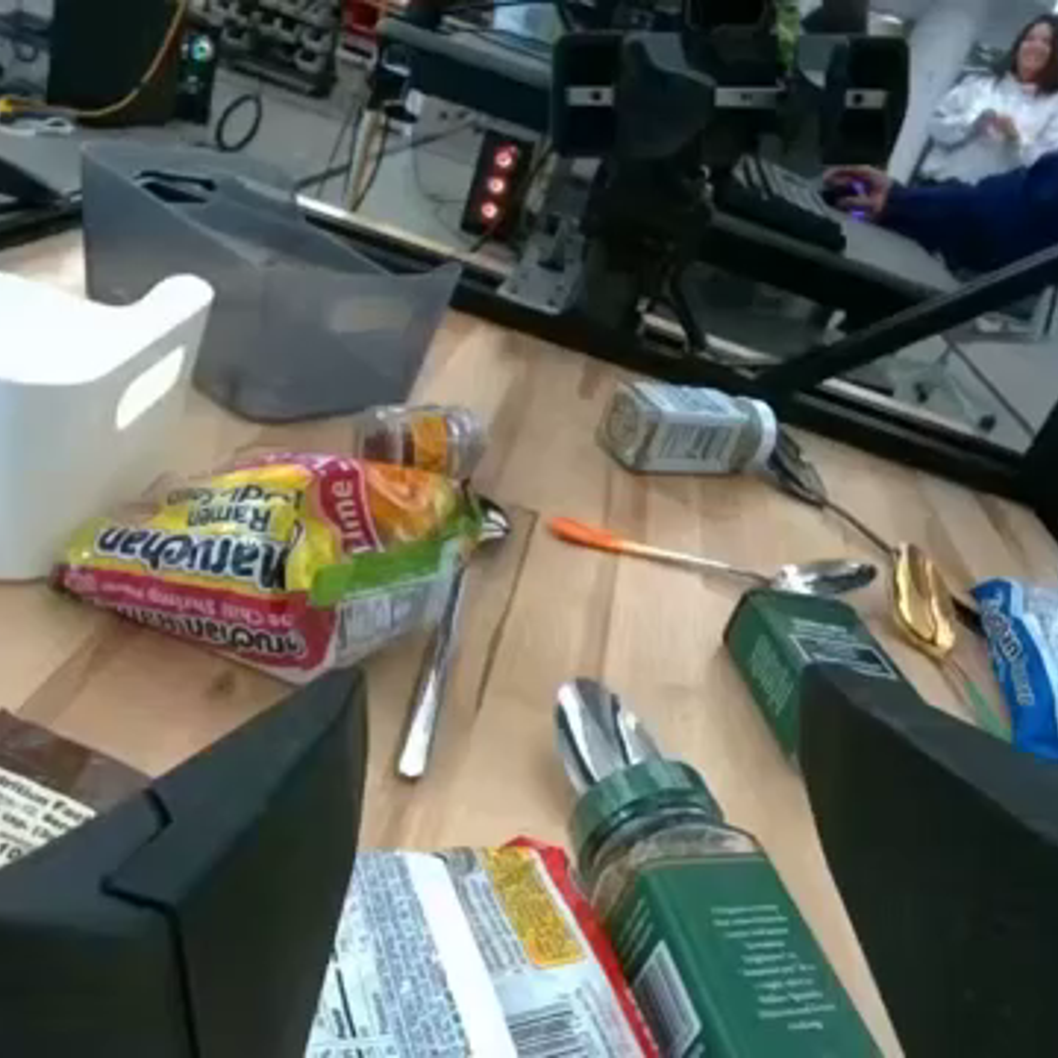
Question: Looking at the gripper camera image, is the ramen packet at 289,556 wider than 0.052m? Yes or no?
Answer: Yes

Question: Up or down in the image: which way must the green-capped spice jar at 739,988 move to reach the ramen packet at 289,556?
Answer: up

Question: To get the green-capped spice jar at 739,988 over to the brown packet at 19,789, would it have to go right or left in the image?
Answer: left

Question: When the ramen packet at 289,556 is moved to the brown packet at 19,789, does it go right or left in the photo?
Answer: left

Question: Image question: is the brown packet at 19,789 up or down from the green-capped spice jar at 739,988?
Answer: up

